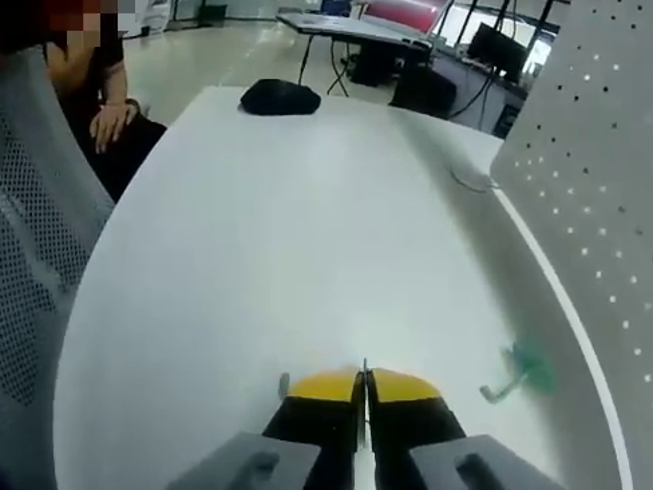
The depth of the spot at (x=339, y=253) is 0.187 metres.
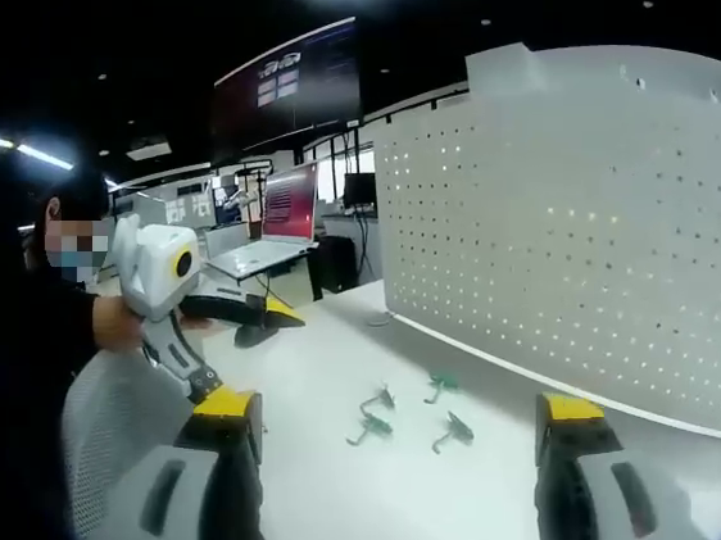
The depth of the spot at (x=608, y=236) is 0.188 metres.
